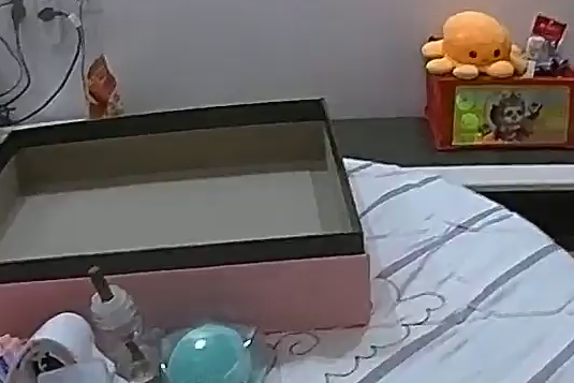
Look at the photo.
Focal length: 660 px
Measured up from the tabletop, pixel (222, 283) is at 0.035 m.
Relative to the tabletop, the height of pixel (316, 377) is 0.000 m.
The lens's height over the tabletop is 0.231 m.
